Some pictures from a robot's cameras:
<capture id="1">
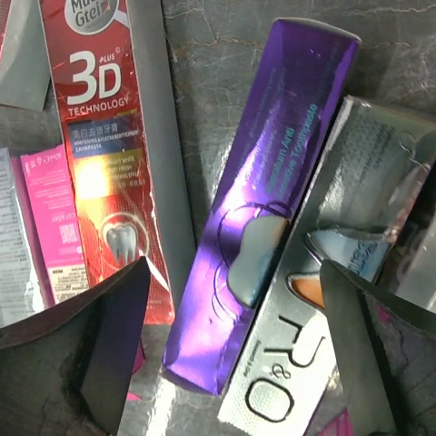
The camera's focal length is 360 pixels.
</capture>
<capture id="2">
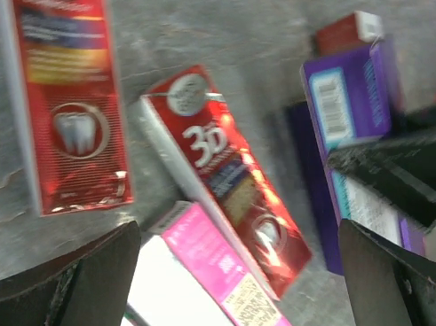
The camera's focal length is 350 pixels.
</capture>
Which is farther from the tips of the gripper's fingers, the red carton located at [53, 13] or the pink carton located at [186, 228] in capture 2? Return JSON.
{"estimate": "red carton"}
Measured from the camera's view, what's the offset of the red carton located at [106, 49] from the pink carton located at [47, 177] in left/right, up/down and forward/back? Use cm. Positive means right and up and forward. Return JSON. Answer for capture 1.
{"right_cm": 4.8, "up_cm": 6.6, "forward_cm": -3.0}
